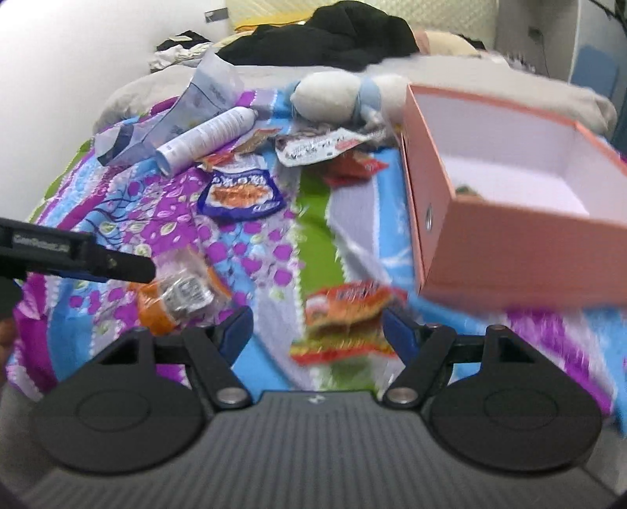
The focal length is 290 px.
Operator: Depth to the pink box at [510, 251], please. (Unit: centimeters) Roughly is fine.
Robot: Close to 18cm.
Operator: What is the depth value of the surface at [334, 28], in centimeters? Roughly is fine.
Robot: Maybe 76cm.
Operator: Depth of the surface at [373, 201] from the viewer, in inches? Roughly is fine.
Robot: The camera is 14in from the surface at [373, 201].
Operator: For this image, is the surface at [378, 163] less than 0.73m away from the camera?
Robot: yes
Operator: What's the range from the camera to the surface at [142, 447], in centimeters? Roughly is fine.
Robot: Around 4cm.
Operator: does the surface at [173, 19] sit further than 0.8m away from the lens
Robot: yes
